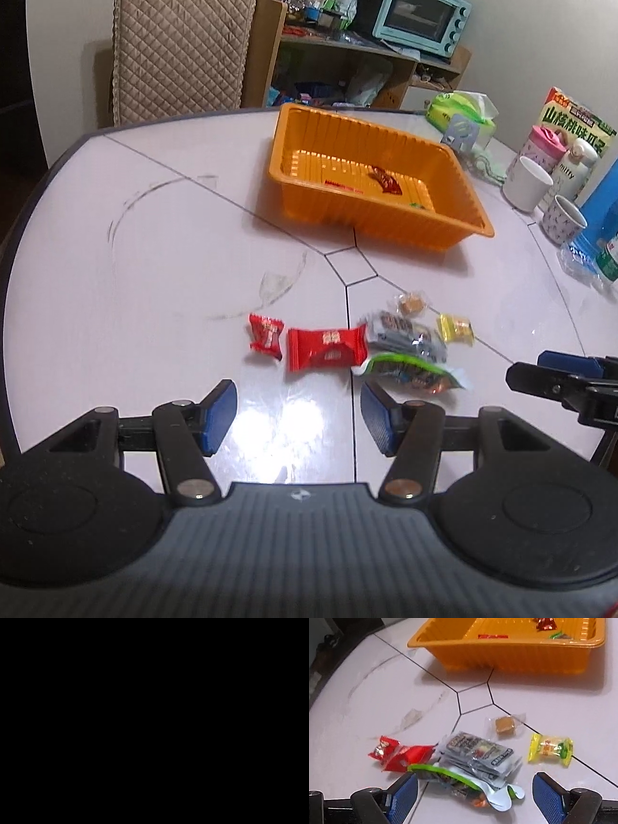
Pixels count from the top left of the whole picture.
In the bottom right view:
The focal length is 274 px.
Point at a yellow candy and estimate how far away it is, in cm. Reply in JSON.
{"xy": [550, 747], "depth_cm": 26.6}
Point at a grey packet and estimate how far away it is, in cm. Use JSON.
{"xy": [481, 753], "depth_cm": 27.0}
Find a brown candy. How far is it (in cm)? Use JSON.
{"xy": [504, 724], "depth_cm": 30.5}
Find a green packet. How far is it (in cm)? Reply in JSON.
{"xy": [453, 780], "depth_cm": 25.6}
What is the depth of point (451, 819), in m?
0.262
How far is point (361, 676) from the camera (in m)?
0.519
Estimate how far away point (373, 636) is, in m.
0.640
